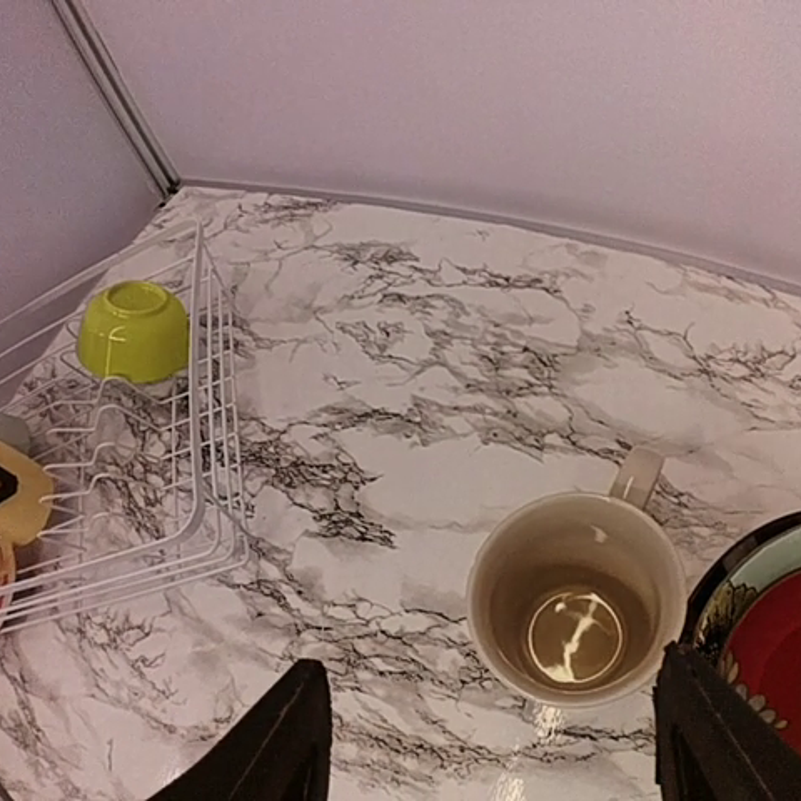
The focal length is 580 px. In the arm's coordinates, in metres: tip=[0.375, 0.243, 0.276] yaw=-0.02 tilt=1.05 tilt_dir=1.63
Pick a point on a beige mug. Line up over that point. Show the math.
Beige mug: pixel (574, 591)
Spot straight below the gripper: (548, 719)
Offset right in the picture ≈ 0.020 m
Offset up in the picture ≈ 0.078 m
Picture right, in the arm's axes = (cos(yaw), sin(yaw)) = (cos(-0.02), sin(-0.02)) = (1.000, -0.020)
Picture up, in the arm's axes = (-sin(yaw), cos(yaw)) = (0.020, 1.000)
Move = offset right · picture right + offset up · picture up = 0.020 · (1.000, -0.020) + 0.078 · (0.020, 1.000) = (0.022, 0.078) m
Target = tip + move = (0.375, 0.243) + (0.022, 0.078) = (0.397, 0.321) m
Length of the move = √(0.022² + 0.078²) = 0.081 m
Already lined up (within 0.02 m)? 0.081 ≥ 0.02, so no
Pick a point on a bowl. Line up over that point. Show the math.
Bowl: pixel (134, 329)
Spot straight below the gripper: (548, 719)
Offset right in the picture ≈ -0.314 m
Offset up in the picture ≈ 0.271 m
Picture right, in the arm's axes = (cos(yaw), sin(yaw)) = (cos(-0.02), sin(-0.02)) = (1.000, -0.020)
Picture up, in the arm's axes = (-sin(yaw), cos(yaw)) = (0.020, 1.000)
Move = offset right · picture right + offset up · picture up = -0.314 · (1.000, -0.020) + 0.271 · (0.020, 1.000) = (-0.309, 0.277) m
Target = tip + move = (0.375, 0.243) + (-0.309, 0.277) = (0.066, 0.520) m
Length of the move = √((-0.309)² + 0.277²) = 0.415 m
Already lined up (within 0.02 m)? 0.415 ≥ 0.02, so no
